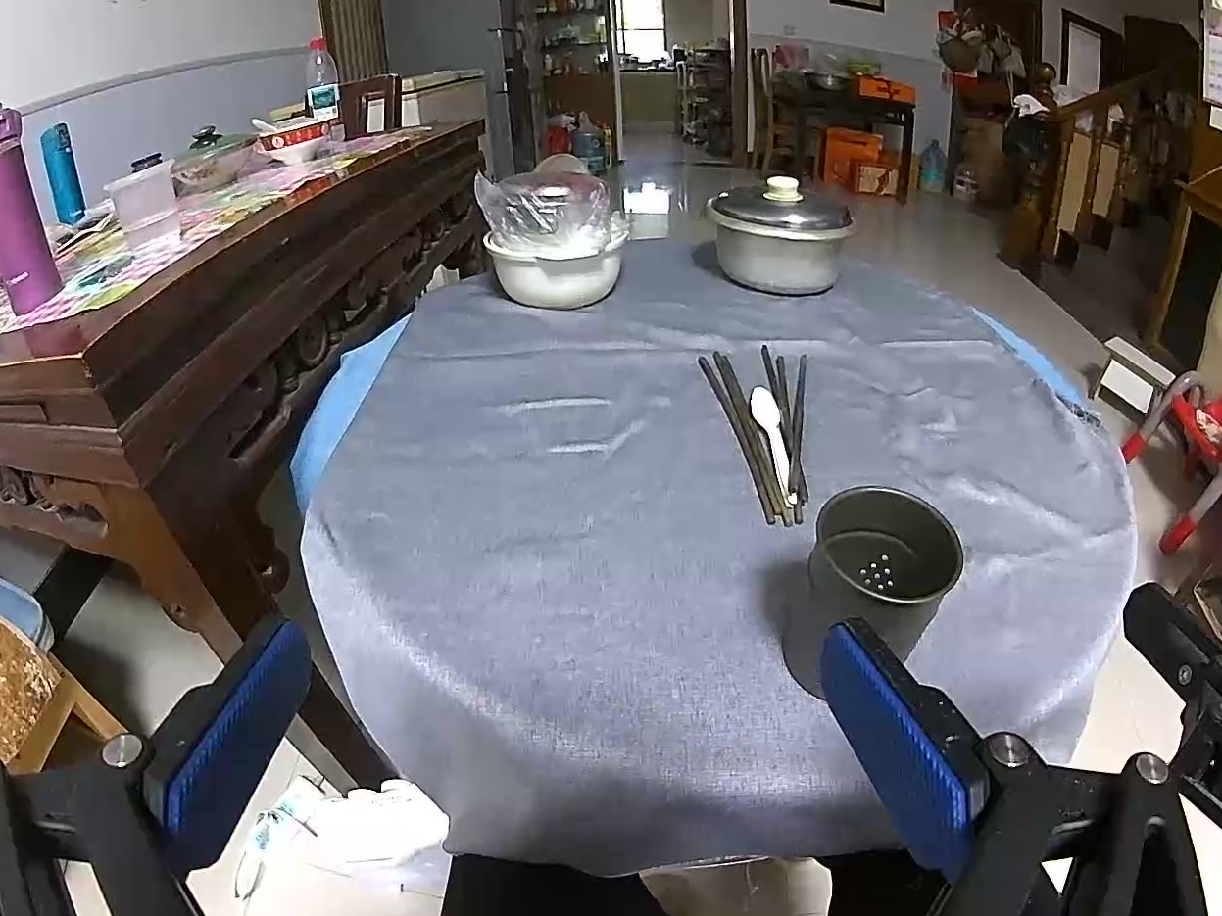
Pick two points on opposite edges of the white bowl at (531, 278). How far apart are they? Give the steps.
Real span: about 15.4 cm
Edges: (495, 271), (619, 270)
Apparent span = sqrt((619 - 495)^2 + (271 - 270)^2) = 124 px
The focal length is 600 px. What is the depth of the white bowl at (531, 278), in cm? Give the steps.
Distance = focal length * real span / apparent span = 600 * 15.4 / 124 = 74.5 cm
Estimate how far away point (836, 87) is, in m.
3.249
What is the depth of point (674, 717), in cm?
30.2
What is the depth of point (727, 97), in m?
4.259
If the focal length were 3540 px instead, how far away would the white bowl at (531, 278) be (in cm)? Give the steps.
Distance = focal length * real span / apparent span = 3540 * 15.4 / 124 = 439.6 cm
